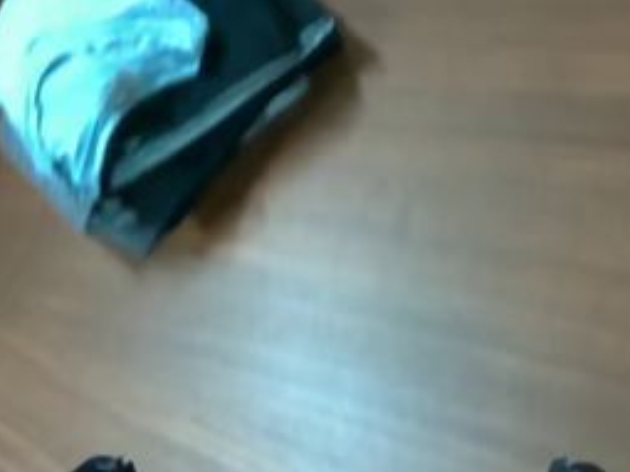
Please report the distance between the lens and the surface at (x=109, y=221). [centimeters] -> Maybe 69.8 centimeters.
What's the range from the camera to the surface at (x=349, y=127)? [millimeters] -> Around 696 millimeters.
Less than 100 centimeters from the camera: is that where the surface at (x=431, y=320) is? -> Yes
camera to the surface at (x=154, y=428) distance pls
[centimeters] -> The surface at (x=154, y=428) sits about 61.4 centimeters away.
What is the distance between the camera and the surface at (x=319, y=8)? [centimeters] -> It's about 70.3 centimeters away.
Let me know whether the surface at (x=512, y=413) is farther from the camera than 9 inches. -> Yes
